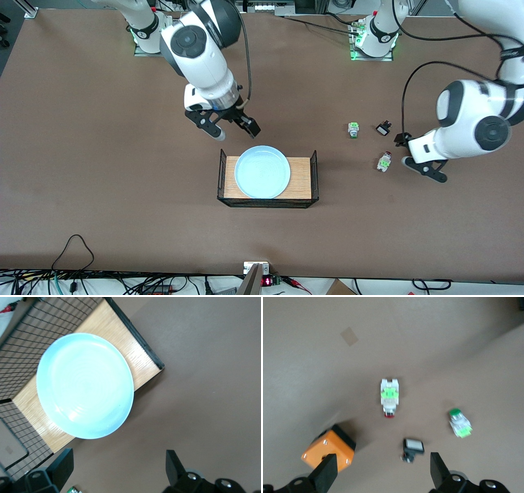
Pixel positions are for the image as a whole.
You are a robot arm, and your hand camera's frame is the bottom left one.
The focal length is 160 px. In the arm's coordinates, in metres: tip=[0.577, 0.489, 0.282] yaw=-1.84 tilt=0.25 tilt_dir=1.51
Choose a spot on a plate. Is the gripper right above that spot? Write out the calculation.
Plate: pixel (84, 384)
Spot straight below the gripper: (151, 400)
Error right in the image: about -0.109 m
Error up in the image: about 0.058 m
Image right, in the arm's axes = (cos(yaw), sin(yaw)) = (cos(-1.84), sin(-1.84)) = (-0.266, -0.964)
Image up, in the arm's axes = (-sin(yaw), cos(yaw)) = (0.964, -0.266)
Move = error right * image right + error up * image up = -0.109 * (-0.266, -0.964) + 0.058 * (0.964, -0.266) = (0.085, 0.090) m
Target = tip + move = (0.577, 0.489) + (0.085, 0.090) = (0.662, 0.579) m
Length of the move = sqrt(0.085^2 + 0.090^2) = 0.124 m
Lined up (within 0.02 m)? 0.124 >= 0.02, so no
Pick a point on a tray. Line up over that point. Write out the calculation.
Tray: pixel (140, 366)
Spot straight below the gripper: (151, 400)
Error right in the image: about -0.002 m
Error up in the image: about 0.090 m
Image right, in the arm's axes = (cos(yaw), sin(yaw)) = (cos(-1.84), sin(-1.84)) = (-0.266, -0.964)
Image up, in the arm's axes = (-sin(yaw), cos(yaw)) = (0.964, -0.266)
Move = error right * image right + error up * image up = -0.002 * (-0.266, -0.964) + 0.090 * (0.964, -0.266) = (0.087, -0.022) m
Target = tip + move = (0.577, 0.489) + (0.087, -0.022) = (0.664, 0.467) m
Length of the move = sqrt(0.087^2 + (-0.022)^2) = 0.090 m
Already lined up (within 0.02 m)? 0.090 >= 0.02, so no
